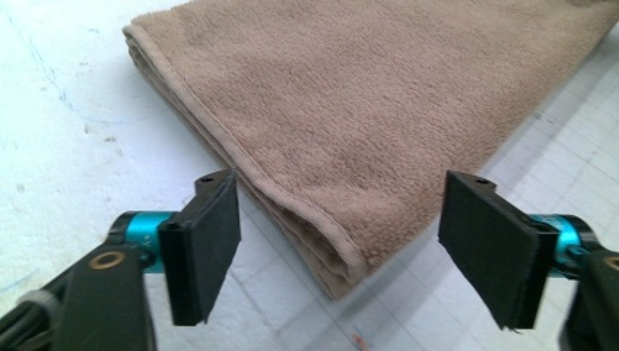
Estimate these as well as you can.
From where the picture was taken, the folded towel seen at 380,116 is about 15.9cm away.
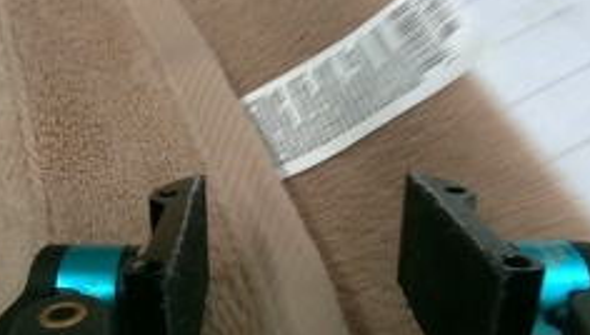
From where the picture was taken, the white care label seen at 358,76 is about 16.8cm away.
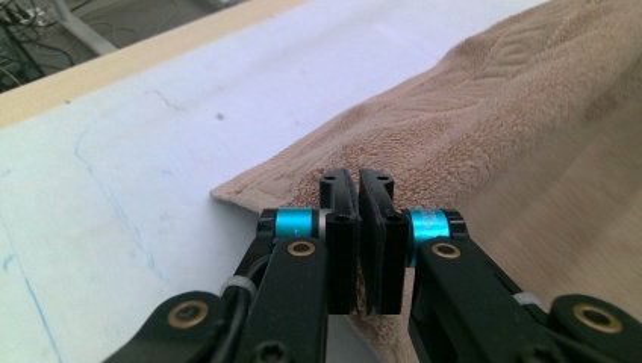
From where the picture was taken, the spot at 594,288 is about 17.5cm away.
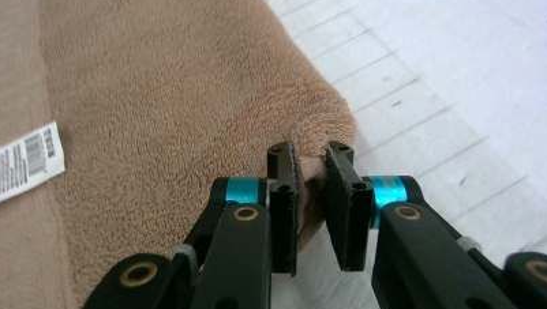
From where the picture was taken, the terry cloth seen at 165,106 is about 13.7cm away.
